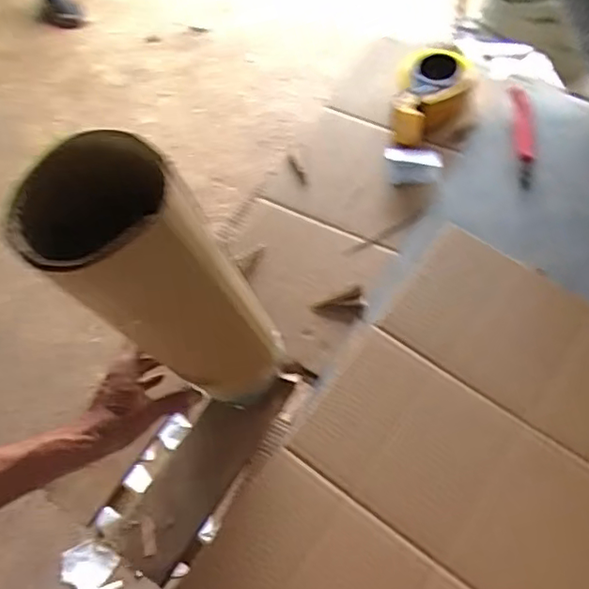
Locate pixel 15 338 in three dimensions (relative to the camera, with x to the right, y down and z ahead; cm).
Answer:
(-82.1, 13.0, 176.9)

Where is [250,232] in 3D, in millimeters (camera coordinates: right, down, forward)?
(-65, -92, 870)

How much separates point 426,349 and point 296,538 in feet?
0.90

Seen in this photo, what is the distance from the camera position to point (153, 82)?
2.25 metres

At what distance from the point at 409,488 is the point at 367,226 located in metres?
0.39

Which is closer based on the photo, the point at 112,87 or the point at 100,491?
the point at 100,491

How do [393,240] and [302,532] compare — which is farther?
[393,240]

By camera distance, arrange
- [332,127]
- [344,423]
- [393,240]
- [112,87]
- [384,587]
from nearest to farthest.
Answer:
1. [384,587]
2. [344,423]
3. [393,240]
4. [332,127]
5. [112,87]

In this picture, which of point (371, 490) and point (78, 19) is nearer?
point (371, 490)

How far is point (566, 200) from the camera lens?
2.621 ft

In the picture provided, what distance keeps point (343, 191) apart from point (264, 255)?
0.15 metres

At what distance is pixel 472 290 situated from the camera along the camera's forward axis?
0.76 m

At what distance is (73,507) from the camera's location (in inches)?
29.27

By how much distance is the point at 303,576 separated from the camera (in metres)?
0.63

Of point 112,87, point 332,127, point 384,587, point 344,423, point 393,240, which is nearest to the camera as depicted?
point 384,587

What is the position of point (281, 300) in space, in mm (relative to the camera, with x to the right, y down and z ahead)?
(-18, 8, 817)

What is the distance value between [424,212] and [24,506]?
1.23 meters

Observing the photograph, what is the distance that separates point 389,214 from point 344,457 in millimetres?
370

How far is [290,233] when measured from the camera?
0.86 meters

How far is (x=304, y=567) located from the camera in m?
0.64

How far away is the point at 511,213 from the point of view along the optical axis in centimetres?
82.9

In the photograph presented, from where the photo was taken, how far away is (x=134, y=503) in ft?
2.36

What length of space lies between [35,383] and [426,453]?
51.50 inches
